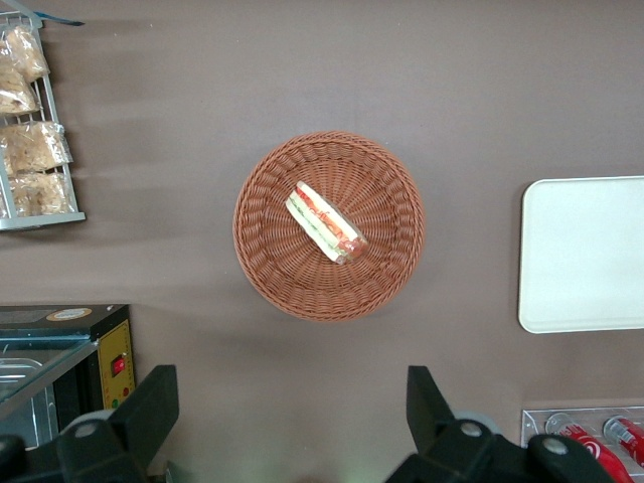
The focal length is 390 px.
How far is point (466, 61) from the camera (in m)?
0.587
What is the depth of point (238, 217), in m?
0.554
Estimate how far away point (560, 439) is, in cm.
9.4
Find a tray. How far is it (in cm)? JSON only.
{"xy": [582, 231], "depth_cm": 62.8}
